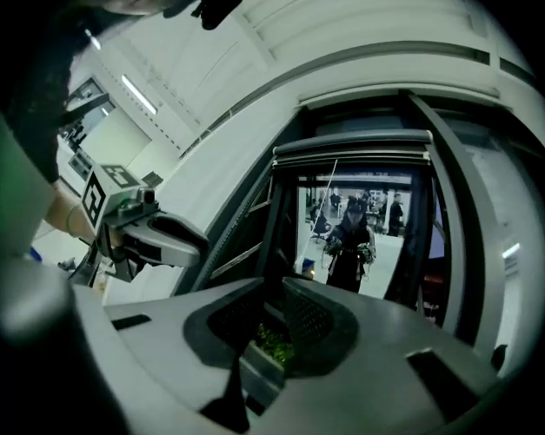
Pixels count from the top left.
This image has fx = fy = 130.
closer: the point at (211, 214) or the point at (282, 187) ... the point at (211, 214)
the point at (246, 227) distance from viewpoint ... 589 mm
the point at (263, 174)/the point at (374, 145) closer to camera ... the point at (374, 145)
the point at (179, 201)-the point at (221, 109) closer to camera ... the point at (179, 201)
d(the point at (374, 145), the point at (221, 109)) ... 2007 mm
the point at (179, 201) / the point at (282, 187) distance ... 489 mm
